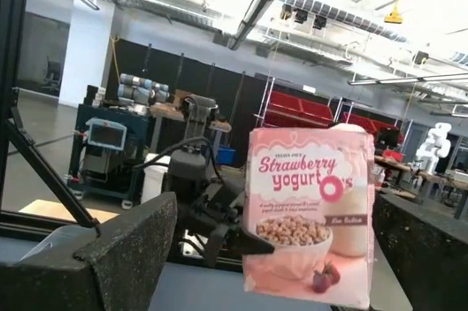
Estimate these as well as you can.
1. Does the end effector have to travel left to line up with the dark red fruit at (320, 279)? Answer yes or no.
No
2. Give me the fingertip distance to the box at (309, 188). Use centimetres.
That's about 32 centimeters.
3. What is the projected distance from the fingertips to the dark red fruit at (320, 279) along the approach direction? Use centimetres.
Looks like 24 centimeters.
